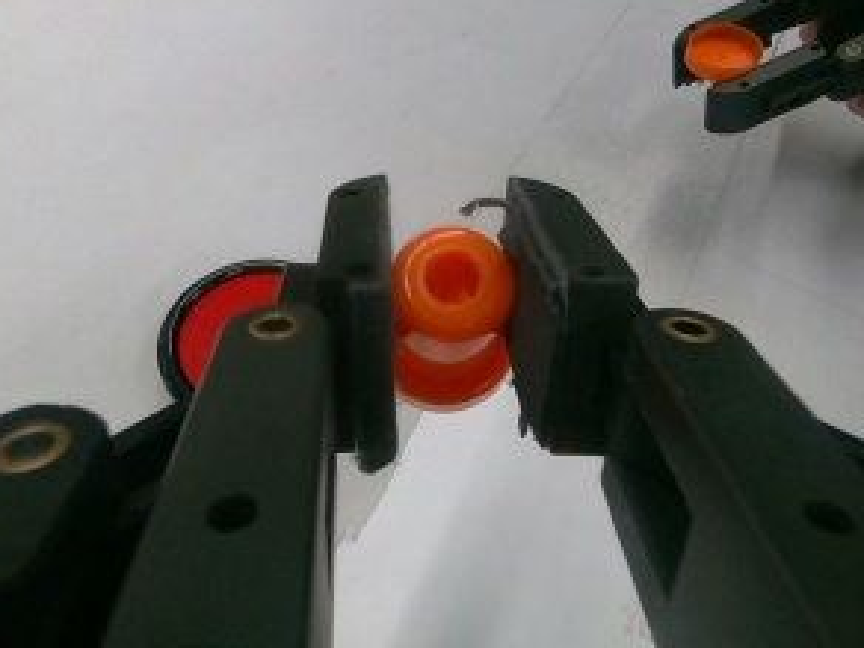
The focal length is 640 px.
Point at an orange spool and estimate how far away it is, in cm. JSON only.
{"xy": [451, 267], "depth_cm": 10.5}
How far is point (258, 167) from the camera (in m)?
0.286
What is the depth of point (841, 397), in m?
0.244
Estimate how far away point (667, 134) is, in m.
0.331
